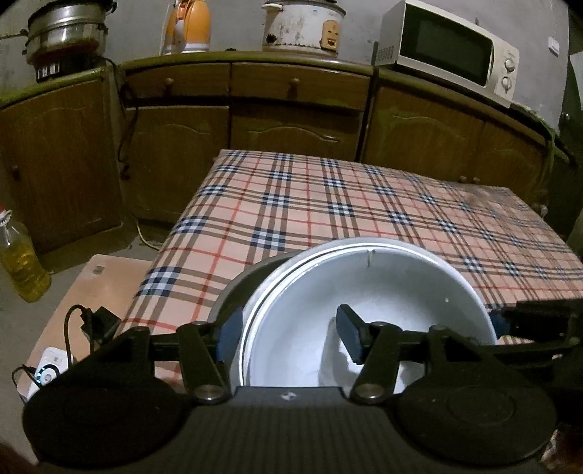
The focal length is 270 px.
What's the distance to the spot at (x=288, y=391) from the camera position in meters?
Answer: Approx. 0.061 metres.
Let me know the depth of the plaid-clothed counter seen at (x=328, y=204). [meters]
Answer: Approx. 0.441 metres.
Where along the depth axis is the spot at (x=179, y=465), counting from the camera in meters?
Answer: Approx. 0.035 metres.
How far off is the spot at (x=457, y=260) from whoever took this picture in meters?
Answer: Approx. 0.363 metres.
Is the spot at (x=430, y=96) out past 0.95 metres from the camera? Return a boolean.
Answer: False
If you measured straight from the spot at (x=430, y=96) to the plaid-clothed counter seen at (x=328, y=204) with a ruler, what would you get in meters?
Answer: Approx. 0.511 metres.
Which object lies further away from the lens, the spot at (x=319, y=26) or the spot at (x=107, y=302)?
Answer: The spot at (x=319, y=26).
